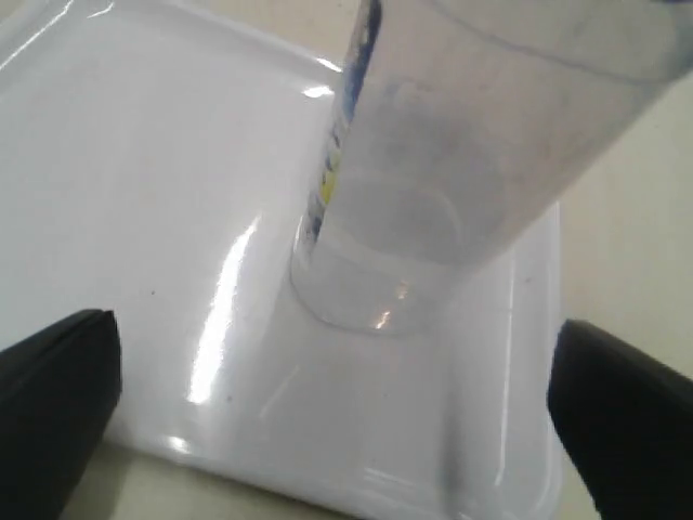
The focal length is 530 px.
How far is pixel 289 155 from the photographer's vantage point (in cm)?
23.0

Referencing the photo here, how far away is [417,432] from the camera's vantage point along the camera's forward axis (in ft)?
0.582

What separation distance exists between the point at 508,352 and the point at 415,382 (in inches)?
1.61

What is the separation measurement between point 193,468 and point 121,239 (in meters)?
0.082

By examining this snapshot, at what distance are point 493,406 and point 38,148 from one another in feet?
0.626

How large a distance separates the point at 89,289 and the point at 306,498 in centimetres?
9.6

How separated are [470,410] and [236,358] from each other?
0.271ft

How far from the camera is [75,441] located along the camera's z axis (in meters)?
0.088

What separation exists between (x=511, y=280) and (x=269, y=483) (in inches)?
4.87

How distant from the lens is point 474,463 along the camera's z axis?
17.6 cm

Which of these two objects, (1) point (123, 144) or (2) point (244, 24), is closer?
(1) point (123, 144)

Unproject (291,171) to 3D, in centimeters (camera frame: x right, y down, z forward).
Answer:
(-2.2, -2.7, 22.5)

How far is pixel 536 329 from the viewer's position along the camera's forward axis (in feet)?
0.690

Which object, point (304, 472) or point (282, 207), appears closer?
point (304, 472)

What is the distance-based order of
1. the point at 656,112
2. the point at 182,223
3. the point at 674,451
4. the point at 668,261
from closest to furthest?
the point at 674,451 < the point at 182,223 < the point at 668,261 < the point at 656,112

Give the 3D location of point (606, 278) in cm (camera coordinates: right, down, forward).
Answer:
(11.6, 1.9, 23.7)

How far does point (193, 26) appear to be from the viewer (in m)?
0.258

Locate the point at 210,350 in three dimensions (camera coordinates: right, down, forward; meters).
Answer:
(-0.044, 0.038, 0.176)

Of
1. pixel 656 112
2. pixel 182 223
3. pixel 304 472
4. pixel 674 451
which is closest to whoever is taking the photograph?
pixel 674 451

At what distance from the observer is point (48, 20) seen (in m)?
0.237

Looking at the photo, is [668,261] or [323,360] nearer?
[323,360]

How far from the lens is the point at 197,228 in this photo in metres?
0.200

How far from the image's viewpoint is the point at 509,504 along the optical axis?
17.1cm
